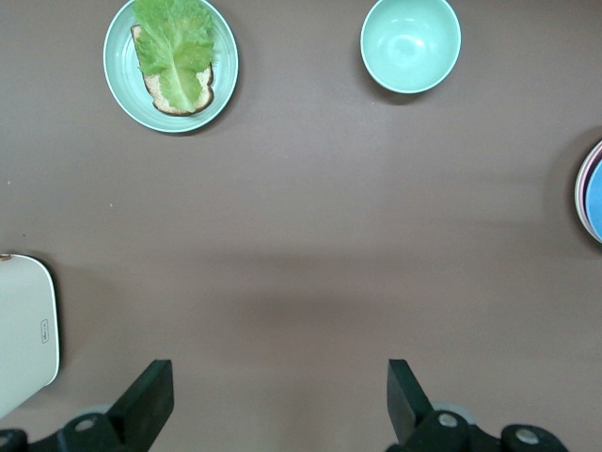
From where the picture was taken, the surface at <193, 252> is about 59 cm away.
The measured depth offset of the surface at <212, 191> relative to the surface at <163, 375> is 44 cm.
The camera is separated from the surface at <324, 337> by 61 cm.
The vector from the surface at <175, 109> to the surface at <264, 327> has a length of 37 cm.
